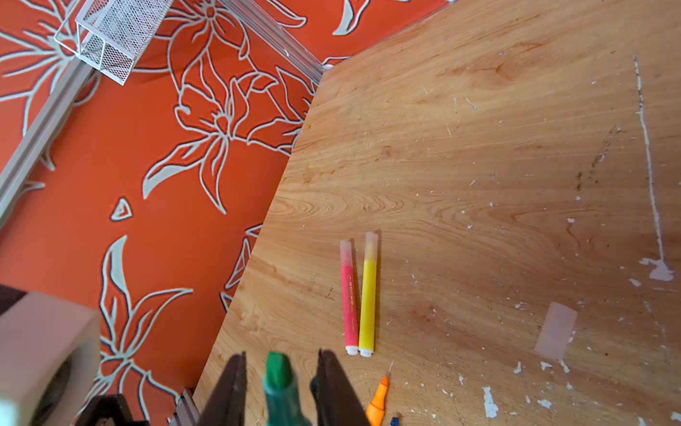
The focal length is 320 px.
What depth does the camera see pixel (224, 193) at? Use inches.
approximately 26.4in
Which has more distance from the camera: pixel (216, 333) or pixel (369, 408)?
pixel (216, 333)
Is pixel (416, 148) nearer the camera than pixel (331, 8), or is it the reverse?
pixel (416, 148)
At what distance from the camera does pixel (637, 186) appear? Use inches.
approximately 11.0in
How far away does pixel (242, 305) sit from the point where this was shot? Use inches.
approximately 23.7in
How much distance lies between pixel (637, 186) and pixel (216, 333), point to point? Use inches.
approximately 26.3in
